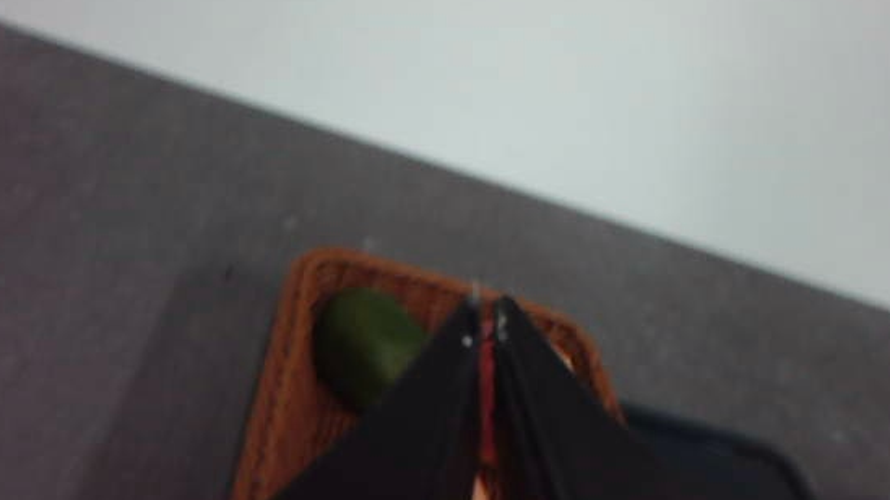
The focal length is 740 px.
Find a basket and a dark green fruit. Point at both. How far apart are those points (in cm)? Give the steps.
Basket: at (286, 413), depth ≈ 32.7 cm
Dark green fruit: at (367, 346), depth ≈ 39.4 cm
Difference across the image ≈ 2.7 cm
Depth difference = 39.4 - 32.7 = 6.7 cm
Distance = sqrt(difference across the image^2 + depth difference^2) = sqrt(2.7^2 + 6.7^2) = 7.2 cm
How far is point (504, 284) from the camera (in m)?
0.626
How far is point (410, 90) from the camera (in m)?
0.759
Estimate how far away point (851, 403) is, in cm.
68.8
